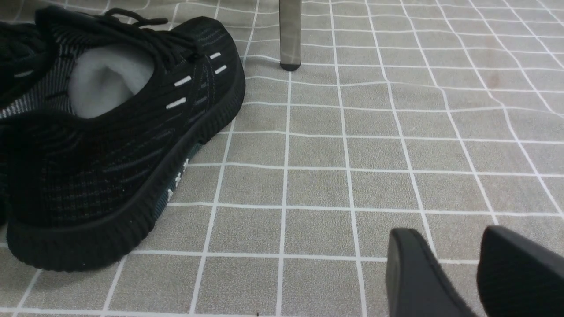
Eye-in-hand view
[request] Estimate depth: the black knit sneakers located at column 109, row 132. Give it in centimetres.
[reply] 25.7 centimetres
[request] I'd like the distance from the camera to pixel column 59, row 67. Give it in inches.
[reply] 11.7 inches
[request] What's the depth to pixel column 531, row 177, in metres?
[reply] 0.325 metres
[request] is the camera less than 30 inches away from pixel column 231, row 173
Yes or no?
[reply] yes
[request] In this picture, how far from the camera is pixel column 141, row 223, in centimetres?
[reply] 26.9 centimetres
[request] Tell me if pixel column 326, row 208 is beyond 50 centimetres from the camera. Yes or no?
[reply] no
